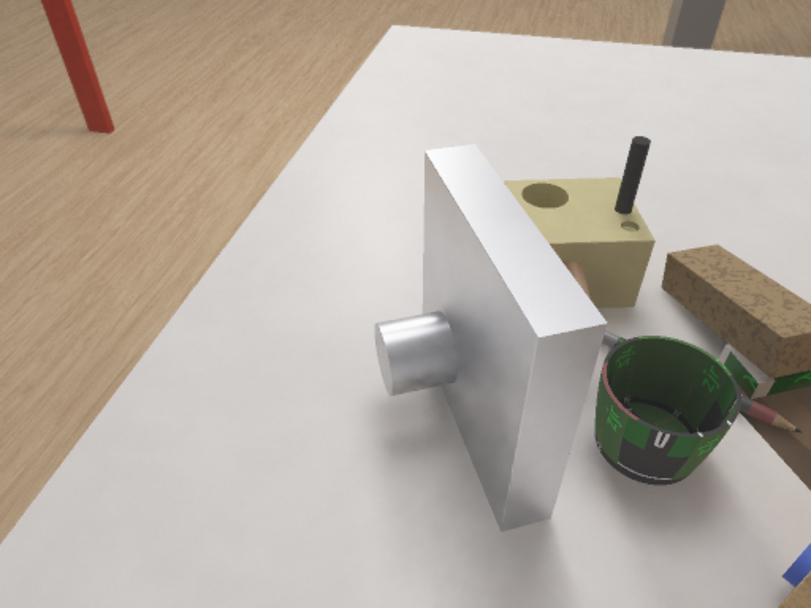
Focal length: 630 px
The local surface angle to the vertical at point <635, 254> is 0 deg.
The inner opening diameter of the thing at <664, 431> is 0.069 m.
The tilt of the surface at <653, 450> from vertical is 5 deg.
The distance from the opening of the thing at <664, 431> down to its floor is 0.053 m.
